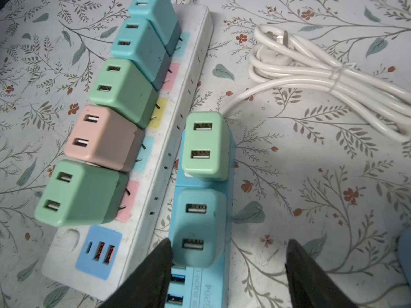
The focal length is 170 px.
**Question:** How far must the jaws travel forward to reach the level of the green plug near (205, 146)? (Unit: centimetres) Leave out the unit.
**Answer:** 3.9

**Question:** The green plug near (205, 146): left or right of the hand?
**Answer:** left

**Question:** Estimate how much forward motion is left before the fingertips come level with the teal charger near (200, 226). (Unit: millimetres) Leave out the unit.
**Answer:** 9

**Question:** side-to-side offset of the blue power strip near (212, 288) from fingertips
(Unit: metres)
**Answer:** left 0.011

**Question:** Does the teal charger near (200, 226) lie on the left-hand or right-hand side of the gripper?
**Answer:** left

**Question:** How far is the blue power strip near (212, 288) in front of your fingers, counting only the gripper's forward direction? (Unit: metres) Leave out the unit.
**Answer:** 0.010

